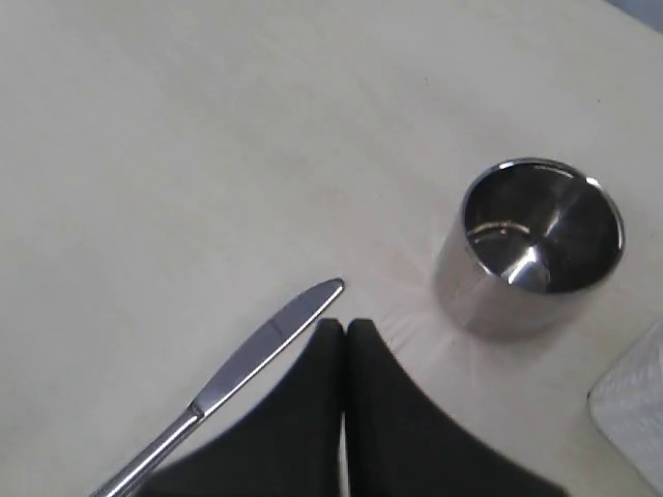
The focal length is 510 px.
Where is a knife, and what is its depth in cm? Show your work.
Position in the image: (271, 338)
Edges: (209, 380), (227, 399)
Apparent size = sqrt((227 - 209)**2 + (399 - 380)**2) = 26 px
Actual size ~ 1.3 cm
Depth = focal length * actual size / apparent size = 510 * 1.3 / 26 = 25.5 cm
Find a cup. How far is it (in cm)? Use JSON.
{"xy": [530, 243], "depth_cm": 28.8}
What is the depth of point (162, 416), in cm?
25.7
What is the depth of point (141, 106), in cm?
34.5
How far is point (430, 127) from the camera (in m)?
0.334
